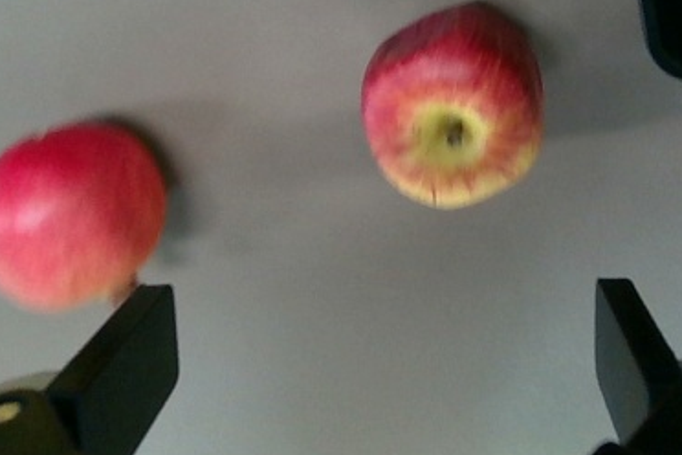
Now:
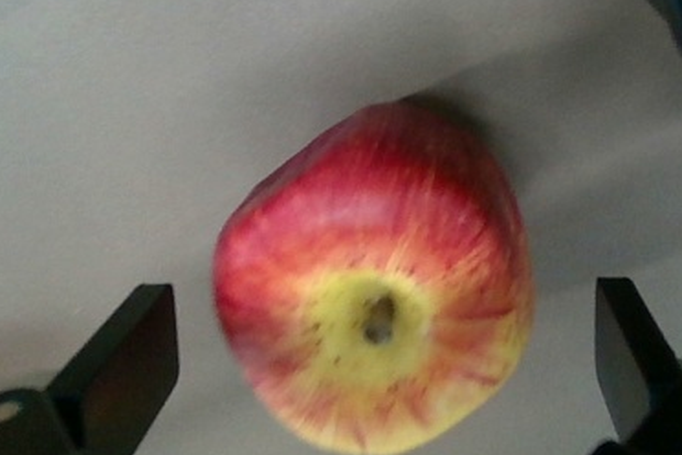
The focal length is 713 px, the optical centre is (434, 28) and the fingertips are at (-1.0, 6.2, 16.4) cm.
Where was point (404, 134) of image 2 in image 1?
[485, 33]
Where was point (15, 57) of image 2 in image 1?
out of view
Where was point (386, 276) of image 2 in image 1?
[464, 110]
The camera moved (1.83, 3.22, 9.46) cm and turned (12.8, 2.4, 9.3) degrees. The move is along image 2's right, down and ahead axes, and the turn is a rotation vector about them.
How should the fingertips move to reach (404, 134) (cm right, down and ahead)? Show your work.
Match in image 1: (485, 33)
Lens distortion: small
With the camera's turn undone = (485, 33) rotated by (-12.8, -2.4, -9.3) degrees = (469, 188)
Parallax in x = 469 - 404 = 65 px
Pixels from centre = 469 - 434 = 35 px
Depth = (focal length * move right - pixels from centre * move ahead) / parallax = (713 * 1.83 - 35 * 9.46) / 65 = (1304.79 - 331.1) / 65 = 973.69 / 65 = 15.0 cm
Right of the camera = (x - centre x) * depth / focal length = (404 - 434) * 15.0 / 713 = -0.6 cm
Down from the camera = (y - centre y) * depth / focal length = (134 - 28) * 15.0 / 713 = 2.2 cm
From the fingertips = (right, down, depth) - fingertips = (-0.6, 2.2, 15.0) - (-1.0, 6.2, 16.4) = (0.4, -4.0, -1.4) cm
Would the fingertips close on that exact spot? no
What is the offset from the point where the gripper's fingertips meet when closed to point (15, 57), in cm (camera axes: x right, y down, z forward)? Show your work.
Match in image 1: out of view, so can't triangulate
Depth: about 19.5 cm
Right of the camera = (x - centre x) * depth / focal length = (15 - 434) * 19.5 / 713 = -11.5 cm
Down from the camera = (y - centre y) * depth / focal length = (57 - 28) * 19.5 / 713 = 0.8 cm
From the fingertips = (right, down, depth) - fingertips = (-11.5, 0.8, 19.5) - (-1.0, 6.2, 16.4) = (-10.5, -5.4, 3.1) cm
Would the fingertips close on that exact spot? no
